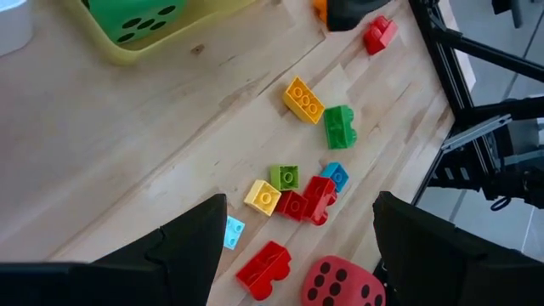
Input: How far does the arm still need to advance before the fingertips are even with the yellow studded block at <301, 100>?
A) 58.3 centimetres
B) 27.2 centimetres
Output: B
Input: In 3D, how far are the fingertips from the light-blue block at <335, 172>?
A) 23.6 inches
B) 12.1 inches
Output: B
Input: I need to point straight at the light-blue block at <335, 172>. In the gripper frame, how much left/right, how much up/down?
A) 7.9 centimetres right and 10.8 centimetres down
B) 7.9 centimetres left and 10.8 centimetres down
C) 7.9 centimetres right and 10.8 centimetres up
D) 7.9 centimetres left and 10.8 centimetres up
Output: A
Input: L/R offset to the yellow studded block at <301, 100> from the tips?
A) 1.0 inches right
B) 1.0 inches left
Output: A
